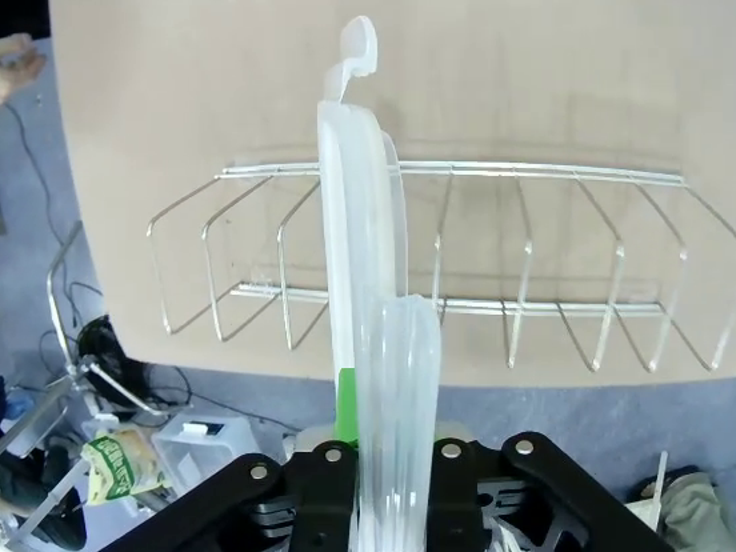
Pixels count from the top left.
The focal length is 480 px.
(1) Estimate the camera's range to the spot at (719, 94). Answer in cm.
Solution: About 22.4 centimeters.
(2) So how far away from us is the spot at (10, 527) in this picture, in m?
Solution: About 1.375 meters.
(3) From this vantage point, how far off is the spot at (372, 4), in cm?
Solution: About 24.7 centimeters.
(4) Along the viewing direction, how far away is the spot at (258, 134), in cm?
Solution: About 29.5 centimeters.
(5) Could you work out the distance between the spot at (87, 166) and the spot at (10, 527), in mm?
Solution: About 1965 millimeters.
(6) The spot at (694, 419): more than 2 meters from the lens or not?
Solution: No.
